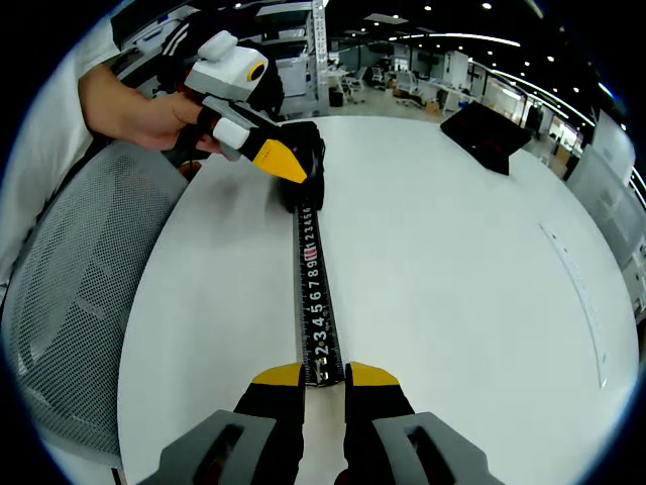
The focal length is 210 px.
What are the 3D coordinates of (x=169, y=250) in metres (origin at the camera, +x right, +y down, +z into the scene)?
(-0.184, -0.007, 0.201)

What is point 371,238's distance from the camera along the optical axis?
194 millimetres

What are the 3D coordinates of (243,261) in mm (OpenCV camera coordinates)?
(-75, 4, 184)

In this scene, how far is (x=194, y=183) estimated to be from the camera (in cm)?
30.1

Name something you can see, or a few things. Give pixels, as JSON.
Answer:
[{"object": "grey mesh chair", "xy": [71, 304]}]

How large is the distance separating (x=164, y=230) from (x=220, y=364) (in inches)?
8.13

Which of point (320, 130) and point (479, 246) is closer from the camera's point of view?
point (479, 246)

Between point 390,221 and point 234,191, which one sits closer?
point 390,221

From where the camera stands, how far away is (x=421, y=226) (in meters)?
0.201

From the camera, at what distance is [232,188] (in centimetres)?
27.1

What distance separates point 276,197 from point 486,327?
0.855 ft

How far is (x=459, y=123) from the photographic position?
388 millimetres

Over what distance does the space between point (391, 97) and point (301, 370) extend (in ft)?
15.304

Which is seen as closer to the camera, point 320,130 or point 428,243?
point 428,243

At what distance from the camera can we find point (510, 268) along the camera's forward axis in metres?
0.164

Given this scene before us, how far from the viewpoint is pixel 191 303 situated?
0.159 meters

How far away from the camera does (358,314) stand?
0.151 m

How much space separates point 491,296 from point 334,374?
6.04 inches
